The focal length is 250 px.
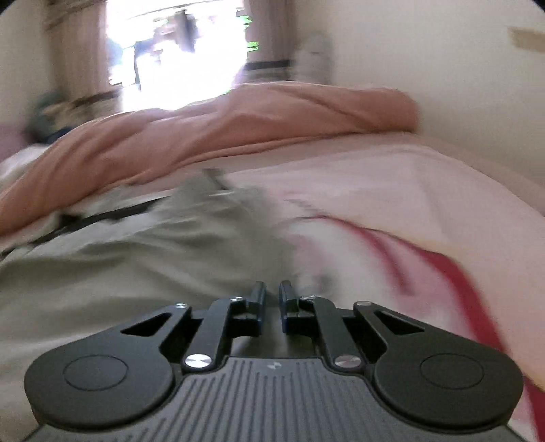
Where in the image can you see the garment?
(136, 258)

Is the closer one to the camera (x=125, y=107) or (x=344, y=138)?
(x=344, y=138)

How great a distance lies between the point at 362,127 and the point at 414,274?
549 mm

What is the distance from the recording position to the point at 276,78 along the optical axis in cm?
225.4

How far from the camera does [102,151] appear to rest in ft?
1.57

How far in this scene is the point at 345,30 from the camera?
152.1 centimetres

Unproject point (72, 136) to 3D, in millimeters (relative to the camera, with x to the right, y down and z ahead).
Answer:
(-504, -242, 459)

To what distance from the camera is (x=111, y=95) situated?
168.6cm

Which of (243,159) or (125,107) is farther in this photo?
(125,107)

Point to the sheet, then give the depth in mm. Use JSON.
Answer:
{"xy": [391, 190], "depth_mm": 306}

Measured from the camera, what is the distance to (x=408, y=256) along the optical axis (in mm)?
191

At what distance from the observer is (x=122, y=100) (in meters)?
1.76

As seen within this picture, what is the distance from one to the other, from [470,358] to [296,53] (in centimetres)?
280.6

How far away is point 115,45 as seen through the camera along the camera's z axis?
164.9 cm

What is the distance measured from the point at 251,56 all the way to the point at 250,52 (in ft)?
0.15

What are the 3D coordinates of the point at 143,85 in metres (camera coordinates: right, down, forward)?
(-1.486, -1.693, 2.302)

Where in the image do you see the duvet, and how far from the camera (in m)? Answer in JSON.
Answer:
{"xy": [221, 129], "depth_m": 0.547}

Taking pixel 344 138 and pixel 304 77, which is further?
pixel 304 77

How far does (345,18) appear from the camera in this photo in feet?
4.78

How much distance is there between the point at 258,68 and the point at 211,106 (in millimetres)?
2034
